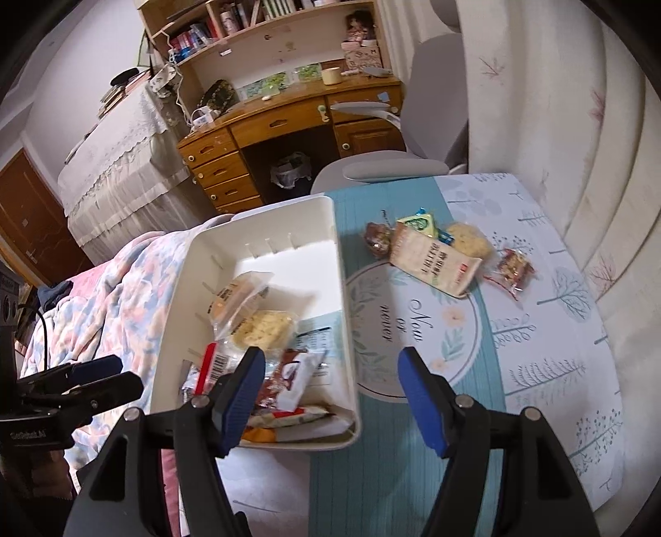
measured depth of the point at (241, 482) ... 9.1 inches
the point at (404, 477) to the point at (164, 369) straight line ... 12.4 inches
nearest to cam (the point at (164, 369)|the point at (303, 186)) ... the point at (164, 369)
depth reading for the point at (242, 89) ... 47.8 inches
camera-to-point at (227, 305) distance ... 11.6 inches
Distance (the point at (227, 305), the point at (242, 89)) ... 65.8 inches
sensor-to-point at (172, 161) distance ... 44.5 inches
